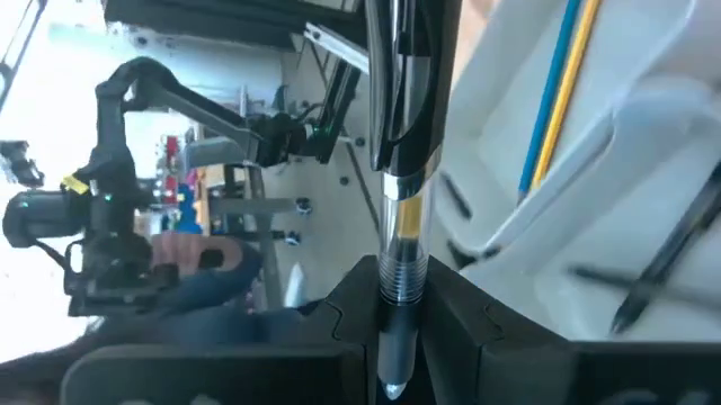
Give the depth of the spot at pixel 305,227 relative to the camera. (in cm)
347 cm, roughly.
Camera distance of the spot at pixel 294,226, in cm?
About 368 cm.
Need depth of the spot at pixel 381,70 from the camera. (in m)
Around 0.06 m.
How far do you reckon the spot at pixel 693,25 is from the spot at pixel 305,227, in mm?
roughly 3355 mm
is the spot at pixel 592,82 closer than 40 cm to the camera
yes
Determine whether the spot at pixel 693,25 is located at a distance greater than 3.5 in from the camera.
yes
